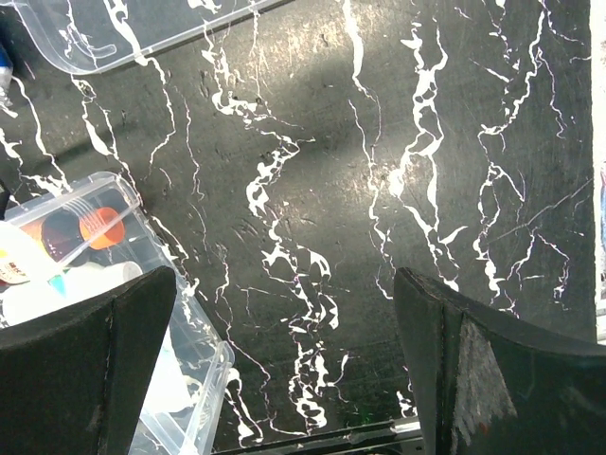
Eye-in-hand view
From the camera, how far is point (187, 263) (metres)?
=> Somewhere near 0.314 metres.
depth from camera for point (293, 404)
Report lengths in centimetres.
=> It's 37.2 centimetres away.
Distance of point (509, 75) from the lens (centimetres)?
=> 24.8 centimetres from the camera.
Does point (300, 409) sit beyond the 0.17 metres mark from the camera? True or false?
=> true
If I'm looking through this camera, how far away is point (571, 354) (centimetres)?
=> Approximately 5.5 centimetres.
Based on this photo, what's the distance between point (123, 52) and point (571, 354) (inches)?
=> 11.4 inches
